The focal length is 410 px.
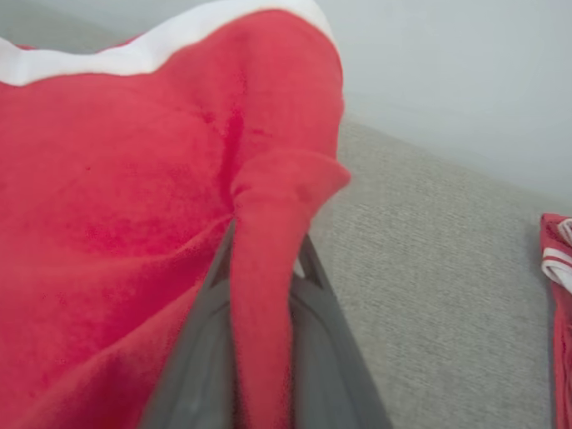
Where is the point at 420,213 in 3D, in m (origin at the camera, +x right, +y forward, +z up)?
(0.073, 0.224, 0.001)

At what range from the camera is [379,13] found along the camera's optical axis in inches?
14.65

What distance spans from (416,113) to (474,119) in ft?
0.18

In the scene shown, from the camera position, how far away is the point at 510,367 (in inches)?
6.75

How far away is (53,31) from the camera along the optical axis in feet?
0.86

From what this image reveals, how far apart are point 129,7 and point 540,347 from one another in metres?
0.47

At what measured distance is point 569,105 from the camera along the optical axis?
37.5 cm

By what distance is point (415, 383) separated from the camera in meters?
0.16

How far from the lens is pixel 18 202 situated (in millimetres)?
171

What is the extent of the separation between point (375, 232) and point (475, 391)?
82 mm

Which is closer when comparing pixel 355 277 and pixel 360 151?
pixel 355 277

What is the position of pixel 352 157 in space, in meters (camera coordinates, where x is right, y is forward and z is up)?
(0.040, 0.245, 0.035)

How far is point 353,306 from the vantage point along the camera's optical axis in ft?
0.57

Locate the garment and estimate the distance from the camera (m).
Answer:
(38,217), 0.166 m

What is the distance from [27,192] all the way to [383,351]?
164 millimetres

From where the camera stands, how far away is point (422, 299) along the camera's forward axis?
0.19 m

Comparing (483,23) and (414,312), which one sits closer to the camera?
(414,312)

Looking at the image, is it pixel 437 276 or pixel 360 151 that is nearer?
pixel 437 276
